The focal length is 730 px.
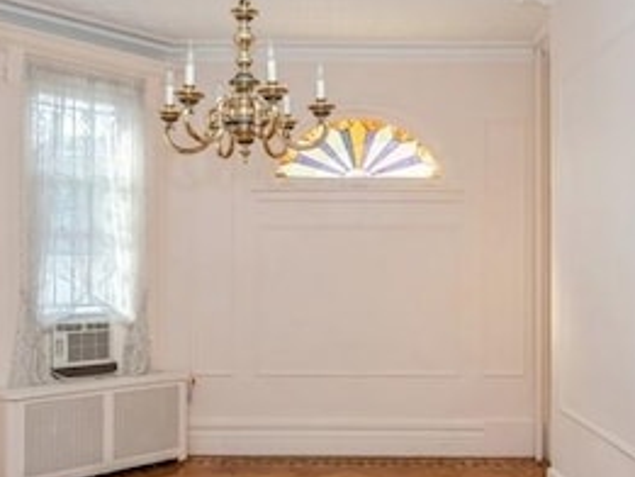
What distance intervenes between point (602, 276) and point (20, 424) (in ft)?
11.8

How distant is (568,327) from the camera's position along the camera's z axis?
4050 mm

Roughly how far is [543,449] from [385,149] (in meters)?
2.62

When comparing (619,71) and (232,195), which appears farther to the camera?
(232,195)

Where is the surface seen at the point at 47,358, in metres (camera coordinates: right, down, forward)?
(-1.83, 0.83, 4.94)

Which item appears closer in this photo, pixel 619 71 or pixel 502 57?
pixel 619 71

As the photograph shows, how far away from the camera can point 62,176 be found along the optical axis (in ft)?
16.6

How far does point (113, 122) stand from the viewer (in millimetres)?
5398

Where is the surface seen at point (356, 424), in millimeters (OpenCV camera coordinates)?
(306, 1466, 5586)

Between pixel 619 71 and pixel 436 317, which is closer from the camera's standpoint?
pixel 619 71

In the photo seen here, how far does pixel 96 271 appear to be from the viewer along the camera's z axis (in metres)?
5.19

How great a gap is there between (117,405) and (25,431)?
2.17 feet

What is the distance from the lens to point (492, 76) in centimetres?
574

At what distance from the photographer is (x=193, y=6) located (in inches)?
195

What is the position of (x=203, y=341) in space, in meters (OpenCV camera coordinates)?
(-0.89, 0.82, 5.66)

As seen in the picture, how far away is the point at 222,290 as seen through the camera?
224 inches

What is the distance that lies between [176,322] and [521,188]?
113 inches

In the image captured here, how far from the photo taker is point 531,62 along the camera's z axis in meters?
5.72

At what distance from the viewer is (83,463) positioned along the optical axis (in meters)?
4.85

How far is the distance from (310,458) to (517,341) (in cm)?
183

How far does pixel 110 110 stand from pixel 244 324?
1.86 m
